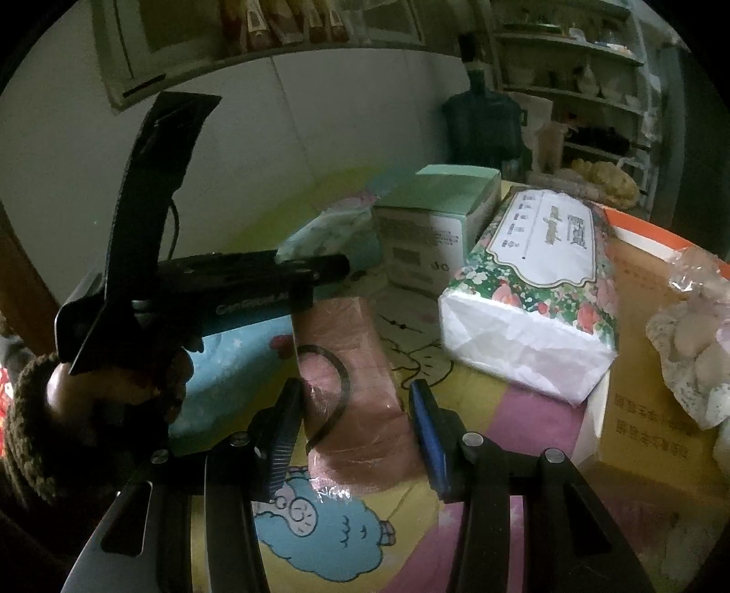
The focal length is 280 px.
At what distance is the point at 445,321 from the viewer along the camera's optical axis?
130mm

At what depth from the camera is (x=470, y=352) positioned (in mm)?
133

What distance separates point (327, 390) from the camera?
10.9cm

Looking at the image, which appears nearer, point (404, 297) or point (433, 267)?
point (433, 267)

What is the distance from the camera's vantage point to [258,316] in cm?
11.4

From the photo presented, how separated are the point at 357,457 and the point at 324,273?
0.359 feet

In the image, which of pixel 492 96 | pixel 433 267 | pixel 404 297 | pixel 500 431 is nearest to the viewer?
pixel 500 431

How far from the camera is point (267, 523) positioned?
0.352 feet

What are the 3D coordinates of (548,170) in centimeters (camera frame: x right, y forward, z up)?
(82.4, 91.1, 61.3)

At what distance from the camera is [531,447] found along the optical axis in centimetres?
10.3

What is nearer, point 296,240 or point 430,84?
point 296,240

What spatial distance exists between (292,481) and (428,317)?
4.99 inches

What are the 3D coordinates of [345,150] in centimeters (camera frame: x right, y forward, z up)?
(-2.9, 48.8, 31.5)

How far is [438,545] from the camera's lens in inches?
3.35

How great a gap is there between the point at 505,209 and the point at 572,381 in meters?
0.107

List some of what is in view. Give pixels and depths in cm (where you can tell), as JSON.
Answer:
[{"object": "pink wrapped pack", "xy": [356, 388], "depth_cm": 10.8}, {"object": "cardboard box", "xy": [653, 365]}, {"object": "floral tissue pack", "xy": [539, 283], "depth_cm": 9.8}]

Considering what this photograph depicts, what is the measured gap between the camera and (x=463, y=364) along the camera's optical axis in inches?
5.70

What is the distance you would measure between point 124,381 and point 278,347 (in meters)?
0.119
